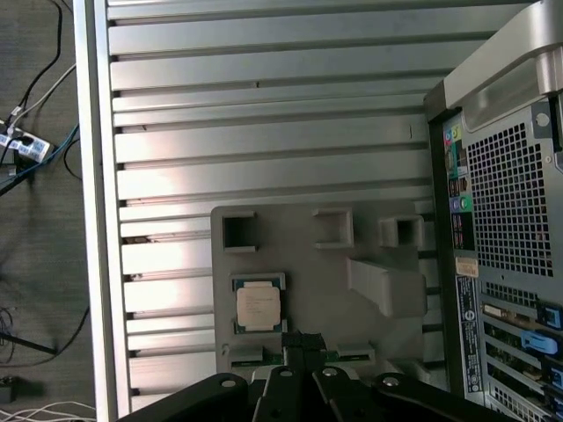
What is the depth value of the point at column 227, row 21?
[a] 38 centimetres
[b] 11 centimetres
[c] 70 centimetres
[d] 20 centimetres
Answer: [a]
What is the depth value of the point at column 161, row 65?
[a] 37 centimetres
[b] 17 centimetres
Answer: [a]
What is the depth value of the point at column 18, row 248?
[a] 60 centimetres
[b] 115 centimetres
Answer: [b]
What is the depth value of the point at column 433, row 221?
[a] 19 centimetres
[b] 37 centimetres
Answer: [b]
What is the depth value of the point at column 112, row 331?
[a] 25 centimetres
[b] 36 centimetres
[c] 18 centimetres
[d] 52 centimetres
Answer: [b]
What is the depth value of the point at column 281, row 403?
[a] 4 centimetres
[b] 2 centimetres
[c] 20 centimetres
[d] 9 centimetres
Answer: [d]
